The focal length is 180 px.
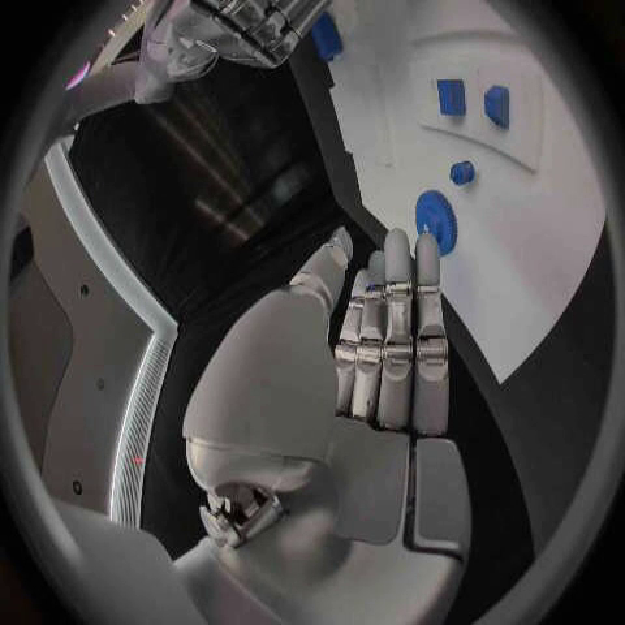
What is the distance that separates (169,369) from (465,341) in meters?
1.915

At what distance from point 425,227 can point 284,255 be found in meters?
1.122

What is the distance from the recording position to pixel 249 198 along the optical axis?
0.929 metres

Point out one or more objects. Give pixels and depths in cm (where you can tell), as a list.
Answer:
- blue gear (436, 219): 14.8 cm
- smaller blue knob (461, 173)

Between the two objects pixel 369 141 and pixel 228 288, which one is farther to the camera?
pixel 228 288

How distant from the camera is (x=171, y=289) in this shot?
121.1cm

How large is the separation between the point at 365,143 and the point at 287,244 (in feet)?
3.448

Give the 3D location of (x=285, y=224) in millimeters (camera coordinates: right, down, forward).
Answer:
(-206, -485, 1129)

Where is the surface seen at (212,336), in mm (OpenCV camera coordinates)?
(-779, 134, 1200)

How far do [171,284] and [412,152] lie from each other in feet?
5.474

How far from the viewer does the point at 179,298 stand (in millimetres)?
1312

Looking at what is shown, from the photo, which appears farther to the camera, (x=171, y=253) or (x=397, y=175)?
(x=171, y=253)

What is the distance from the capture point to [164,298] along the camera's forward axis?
49.11 inches

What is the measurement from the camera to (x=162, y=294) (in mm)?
1206

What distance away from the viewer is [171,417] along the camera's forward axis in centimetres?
104.1

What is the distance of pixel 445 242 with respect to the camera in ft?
0.496

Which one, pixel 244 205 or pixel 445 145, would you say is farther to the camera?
pixel 244 205

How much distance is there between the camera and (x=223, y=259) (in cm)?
118.9
